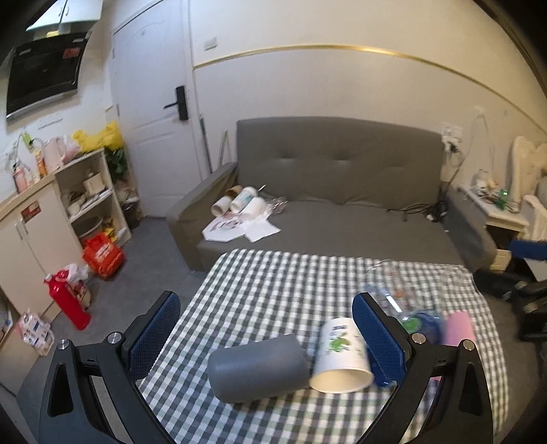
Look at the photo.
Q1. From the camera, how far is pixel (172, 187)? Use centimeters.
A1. Maybe 156.1 centimeters.

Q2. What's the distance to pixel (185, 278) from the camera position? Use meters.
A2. 1.116 meters from the camera.

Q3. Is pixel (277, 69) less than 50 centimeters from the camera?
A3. no

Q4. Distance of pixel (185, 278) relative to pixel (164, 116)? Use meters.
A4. Just about 1.146 meters.

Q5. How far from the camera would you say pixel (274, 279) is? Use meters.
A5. About 0.374 meters from the camera.

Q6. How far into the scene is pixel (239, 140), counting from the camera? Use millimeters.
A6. Roughly 1095 millimeters.

